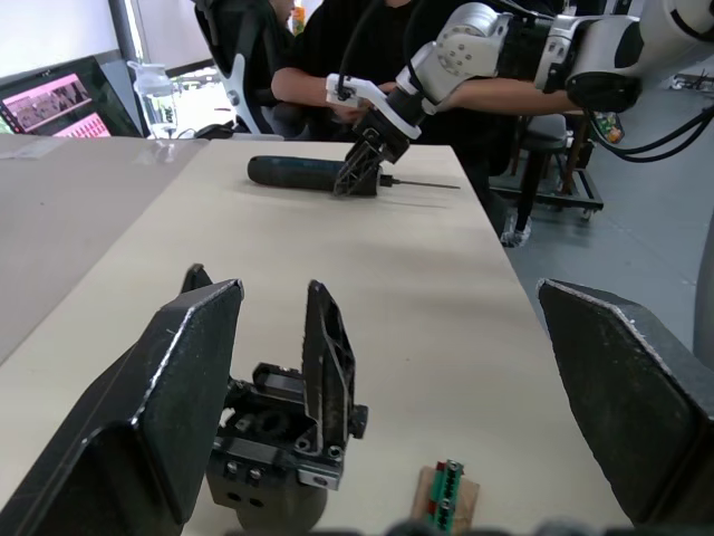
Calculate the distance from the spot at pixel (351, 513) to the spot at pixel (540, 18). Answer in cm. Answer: I get 40.4 centimeters.
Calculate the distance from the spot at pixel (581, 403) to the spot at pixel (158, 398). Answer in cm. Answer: I get 7.4 centimeters.
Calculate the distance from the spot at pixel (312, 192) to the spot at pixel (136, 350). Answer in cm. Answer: I get 49.0 centimeters.
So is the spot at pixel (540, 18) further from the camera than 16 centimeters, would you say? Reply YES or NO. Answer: YES.
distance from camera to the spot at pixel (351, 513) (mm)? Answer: That's 221 millimeters.
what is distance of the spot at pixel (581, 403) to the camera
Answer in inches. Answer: Roughly 3.3 inches from the viewpoint.
